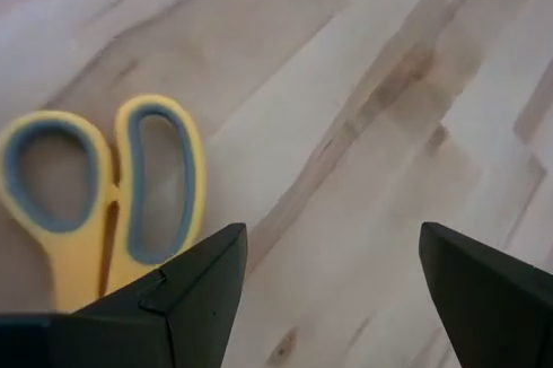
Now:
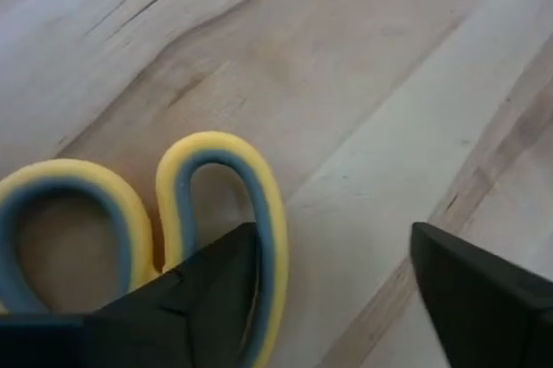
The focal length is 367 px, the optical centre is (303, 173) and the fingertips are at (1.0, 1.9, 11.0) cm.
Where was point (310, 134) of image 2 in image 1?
[219, 98]
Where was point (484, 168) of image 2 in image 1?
[351, 123]
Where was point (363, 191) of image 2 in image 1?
[260, 136]
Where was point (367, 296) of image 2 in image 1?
[270, 205]
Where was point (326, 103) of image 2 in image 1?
[229, 78]
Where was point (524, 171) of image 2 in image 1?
[383, 125]
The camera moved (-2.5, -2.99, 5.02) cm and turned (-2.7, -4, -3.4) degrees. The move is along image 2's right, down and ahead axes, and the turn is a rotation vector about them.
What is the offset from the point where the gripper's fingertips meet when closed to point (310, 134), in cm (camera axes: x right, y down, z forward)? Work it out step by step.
Same point in image 1: (219, 98)
Lens distortion: small
Without the rotation = (219, 98) rotated by (2.7, 4, 3.4) degrees = (250, 77)
Disparity in x = 250 − 310 = -60 px
Pixels from centre = 250 − 303 = -53 px
Depth = (focal length × move right − pixels from centre × move ahead) ÷ disparity = (367 × (-2.5) − (-53) × 5.02) ÷ (-60) = (-917.5 − (-266.06)) ÷ (-60) = -651.44 ÷ (-60) = 10.9 cm
Right of the camera = (x − centre x) × depth ÷ focal length = (310 − 303) × 10.9 ÷ 367 = 0.2 cm
Down from the camera = (y − centre y) × depth ÷ focal length = (134 − 173) × 10.9 ÷ 367 = -1.2 cm
From the fingertips = (right, down, depth) − fingertips = (0.2, -1.2, 10.9) − (1.0, 1.9, 11.0) = (-0.8, -3.1, -0.1) cm
Would closing now pinch that exact spot? no
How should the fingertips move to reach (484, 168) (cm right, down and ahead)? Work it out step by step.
Same point in image 1: (351, 123)
Lens distortion: small
Without the rotation = (351, 123) rotated by (2.7, 4, 3.4) degrees = (381, 108)
Disparity in x = 381 − 484 = -103 px
Pixels from centre = 381 − 303 = 78 px
Depth = (focal length × move right − pixels from centre × move ahead) ÷ disparity = (367 × (-2.5) − 78 × 5.02) ÷ (-103) = (-917.5 − 391.56) ÷ (-103) = -1309.06 ÷ (-103) = 12.7 cm
Right of the camera = (x − centre x) × depth ÷ focal length = (484 − 303) × 12.7 ÷ 367 = 6.3 cm
Down from the camera = (y − centre y) × depth ÷ focal length = (168 − 173) × 12.7 ÷ 367 = -0.2 cm
From the fingertips = (right, down, depth) − fingertips = (6.3, -0.2, 12.7) − (1.0, 1.9, 11.0) = (5.3, -2.1, 1.7) cm
Would closing now pinch that exact spot? no
